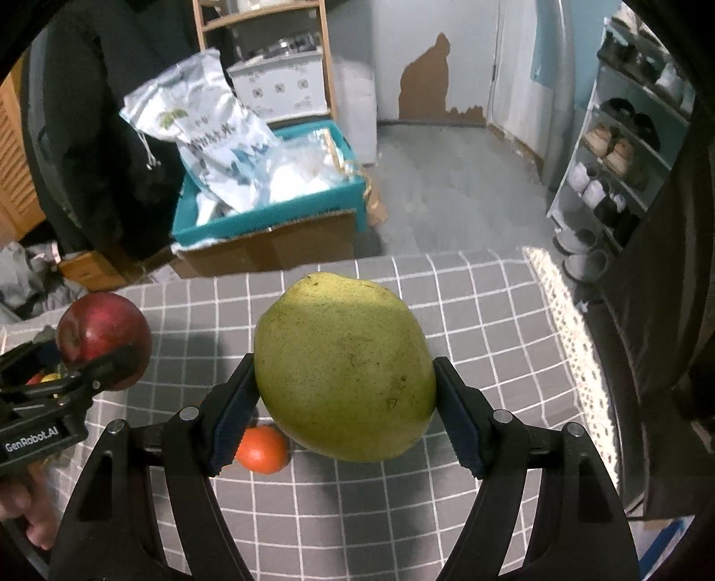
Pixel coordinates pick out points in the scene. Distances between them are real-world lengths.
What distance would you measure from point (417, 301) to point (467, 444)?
0.715ft

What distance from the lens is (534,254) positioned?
11.04 inches

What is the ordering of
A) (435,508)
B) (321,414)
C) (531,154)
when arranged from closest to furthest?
(321,414)
(435,508)
(531,154)

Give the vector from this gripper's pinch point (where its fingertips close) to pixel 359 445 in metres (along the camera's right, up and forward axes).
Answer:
(0.004, -0.016, -0.047)

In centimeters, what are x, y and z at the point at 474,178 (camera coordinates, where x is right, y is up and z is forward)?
(55.6, 47.9, 103.3)

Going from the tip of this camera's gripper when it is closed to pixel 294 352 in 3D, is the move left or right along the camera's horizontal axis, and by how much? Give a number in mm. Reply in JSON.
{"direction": "left", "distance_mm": 17}

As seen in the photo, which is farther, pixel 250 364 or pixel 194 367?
pixel 194 367

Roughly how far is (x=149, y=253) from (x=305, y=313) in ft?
2.983

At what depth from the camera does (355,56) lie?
69.1 cm

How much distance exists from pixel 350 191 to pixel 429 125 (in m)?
1.314

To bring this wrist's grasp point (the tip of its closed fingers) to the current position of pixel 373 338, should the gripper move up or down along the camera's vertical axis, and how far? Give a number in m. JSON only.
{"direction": "up", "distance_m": 0.021}

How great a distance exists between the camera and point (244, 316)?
0.288m

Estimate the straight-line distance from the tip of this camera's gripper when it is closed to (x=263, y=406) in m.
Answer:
0.162

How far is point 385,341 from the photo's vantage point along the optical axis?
0.279ft

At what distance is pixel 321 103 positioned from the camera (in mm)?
556

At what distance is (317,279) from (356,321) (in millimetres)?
24

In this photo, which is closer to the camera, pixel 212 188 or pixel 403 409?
pixel 403 409

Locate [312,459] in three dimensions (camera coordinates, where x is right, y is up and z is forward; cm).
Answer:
(-3.1, -15.5, 21.5)

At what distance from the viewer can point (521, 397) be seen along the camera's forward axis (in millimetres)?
213

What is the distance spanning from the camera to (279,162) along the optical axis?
0.445 m

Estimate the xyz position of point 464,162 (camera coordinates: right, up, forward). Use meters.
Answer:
(0.559, 0.595, 1.111)

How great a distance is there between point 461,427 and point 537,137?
1654mm

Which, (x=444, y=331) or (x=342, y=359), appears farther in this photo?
(x=444, y=331)

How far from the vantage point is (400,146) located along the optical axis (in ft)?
3.961

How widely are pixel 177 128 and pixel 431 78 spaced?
140.0 cm

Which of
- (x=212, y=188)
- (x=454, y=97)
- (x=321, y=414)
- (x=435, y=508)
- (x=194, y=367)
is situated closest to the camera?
(x=321, y=414)

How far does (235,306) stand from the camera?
0.955ft
